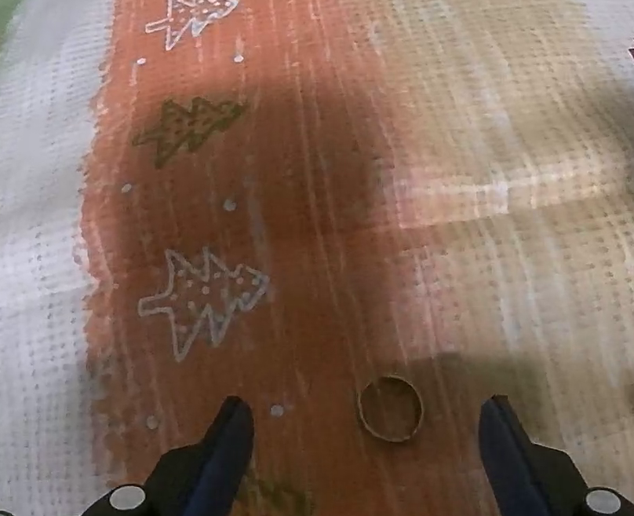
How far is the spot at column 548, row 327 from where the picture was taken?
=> 131 mm
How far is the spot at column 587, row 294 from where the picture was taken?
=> 132 mm
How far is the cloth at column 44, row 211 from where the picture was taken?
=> 158 mm
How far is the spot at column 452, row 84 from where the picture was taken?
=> 161 mm
